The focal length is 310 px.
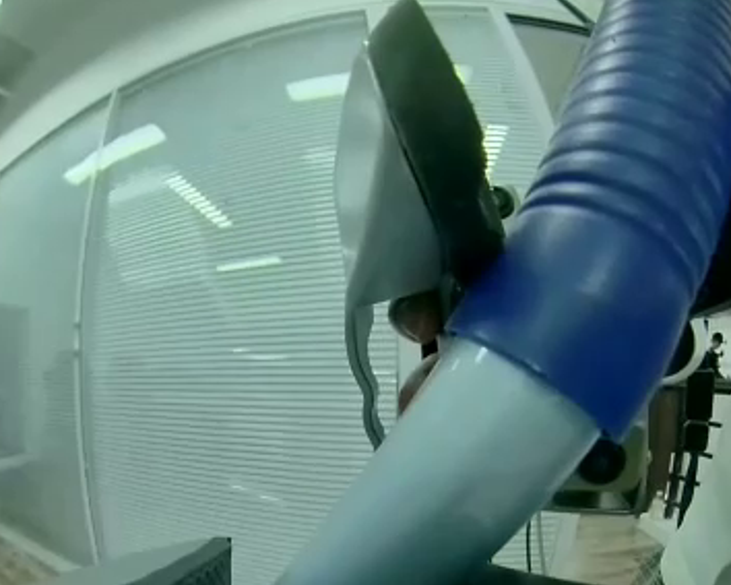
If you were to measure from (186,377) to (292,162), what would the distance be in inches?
31.79

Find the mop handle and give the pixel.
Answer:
(451, 457)

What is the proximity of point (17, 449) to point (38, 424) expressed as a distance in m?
0.315

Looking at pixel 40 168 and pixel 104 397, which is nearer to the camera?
pixel 104 397

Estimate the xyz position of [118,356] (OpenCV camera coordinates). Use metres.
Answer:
(-0.918, 0.193, 0.923)

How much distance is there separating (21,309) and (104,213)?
74.9 centimetres

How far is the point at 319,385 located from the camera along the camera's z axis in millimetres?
856

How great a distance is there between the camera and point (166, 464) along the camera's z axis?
81.0 cm

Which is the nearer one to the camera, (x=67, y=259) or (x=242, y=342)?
(x=242, y=342)

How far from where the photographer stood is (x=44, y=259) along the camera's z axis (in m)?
1.088

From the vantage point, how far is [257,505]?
76.5 centimetres

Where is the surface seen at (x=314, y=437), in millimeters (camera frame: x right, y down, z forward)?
(-136, 412, 818)

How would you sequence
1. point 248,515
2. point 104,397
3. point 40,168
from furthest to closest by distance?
point 40,168 > point 104,397 > point 248,515

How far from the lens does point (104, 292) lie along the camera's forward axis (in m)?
0.997

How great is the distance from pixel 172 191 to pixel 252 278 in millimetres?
532

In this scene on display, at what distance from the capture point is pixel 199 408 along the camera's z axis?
0.856 metres

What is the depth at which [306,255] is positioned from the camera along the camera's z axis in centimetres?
96.1

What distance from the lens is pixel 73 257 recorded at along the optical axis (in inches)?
41.57
